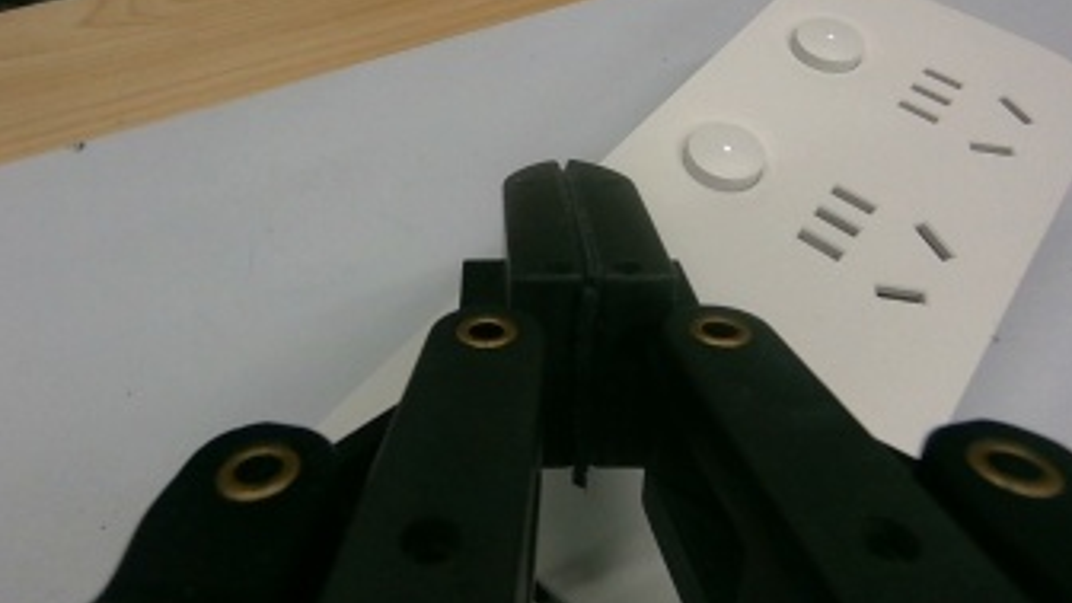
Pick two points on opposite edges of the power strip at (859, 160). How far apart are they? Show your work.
True size ≈ 6.9 cm
Edge pixels: (718, 51), (1018, 283)
Size in the image = √((1018 - 718)² + (283 - 51)²) = 379 px
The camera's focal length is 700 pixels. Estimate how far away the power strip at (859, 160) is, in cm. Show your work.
Distance from the camera = focal length × true size / size in the image = 700 × 6.9 / 379 = 12.7 cm
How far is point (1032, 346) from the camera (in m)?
0.14
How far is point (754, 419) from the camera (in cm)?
6.3
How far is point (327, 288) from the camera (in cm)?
14.6
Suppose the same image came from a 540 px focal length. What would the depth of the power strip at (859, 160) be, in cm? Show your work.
Distance from the camera = focal length × true size / size in the image = 540 × 6.9 / 379 = 9.8 cm
